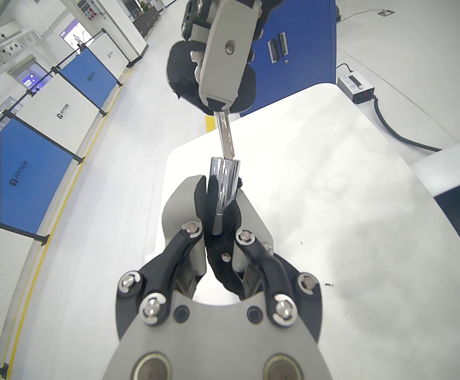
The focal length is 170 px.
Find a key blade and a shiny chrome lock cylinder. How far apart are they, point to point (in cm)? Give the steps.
Key blade: at (226, 138), depth: about 11.0 cm
Shiny chrome lock cylinder: at (224, 179), depth: about 10.8 cm
Offset across the image: about 2.6 cm
Depth offset = 11.0 - 10.8 = 0.2 cm
Total distance = sqrt(offset across the image^2 + depth offset^2) = sqrt(2.6^2 + 0.2^2) = 2.6 cm
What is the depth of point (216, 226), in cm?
11.1
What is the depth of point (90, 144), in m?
3.175
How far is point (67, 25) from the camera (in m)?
3.758
